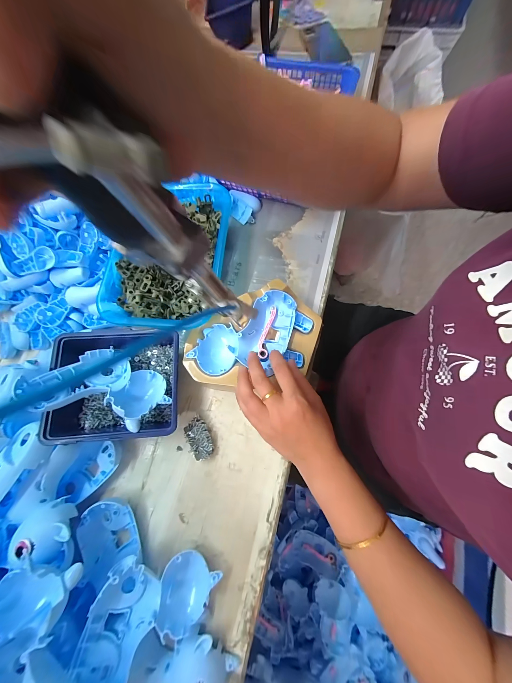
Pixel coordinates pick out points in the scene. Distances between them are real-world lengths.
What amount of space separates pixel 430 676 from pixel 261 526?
0.177 m

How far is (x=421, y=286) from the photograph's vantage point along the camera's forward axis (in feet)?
3.438

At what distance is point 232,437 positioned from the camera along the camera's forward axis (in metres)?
0.334

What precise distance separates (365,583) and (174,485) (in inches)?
9.79

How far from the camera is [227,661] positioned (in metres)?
0.263

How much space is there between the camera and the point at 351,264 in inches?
41.42

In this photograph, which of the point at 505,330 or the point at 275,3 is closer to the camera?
the point at 505,330

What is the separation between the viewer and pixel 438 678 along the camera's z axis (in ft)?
0.588

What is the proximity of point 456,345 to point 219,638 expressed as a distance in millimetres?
415

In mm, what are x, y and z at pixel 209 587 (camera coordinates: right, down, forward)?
(-56, 292, 271)

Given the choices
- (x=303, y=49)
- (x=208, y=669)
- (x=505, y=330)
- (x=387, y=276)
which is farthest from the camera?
(x=387, y=276)

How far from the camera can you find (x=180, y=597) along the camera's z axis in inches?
10.92

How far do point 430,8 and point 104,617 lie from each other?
1.902 meters

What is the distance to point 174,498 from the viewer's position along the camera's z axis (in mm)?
322

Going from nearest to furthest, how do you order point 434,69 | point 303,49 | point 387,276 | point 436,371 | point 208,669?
point 436,371 < point 208,669 < point 303,49 < point 387,276 < point 434,69

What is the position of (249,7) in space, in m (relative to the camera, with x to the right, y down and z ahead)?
(-0.016, -0.775, 0.528)

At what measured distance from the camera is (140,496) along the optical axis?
326 mm

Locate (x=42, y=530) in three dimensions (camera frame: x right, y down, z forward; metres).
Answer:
(-0.247, 0.218, 0.263)

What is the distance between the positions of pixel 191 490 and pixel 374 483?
26.6cm

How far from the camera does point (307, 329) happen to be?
0.334m

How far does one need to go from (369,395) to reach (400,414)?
0.091 m

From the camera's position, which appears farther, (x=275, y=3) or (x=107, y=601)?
(x=275, y=3)

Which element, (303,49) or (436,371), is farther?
(303,49)
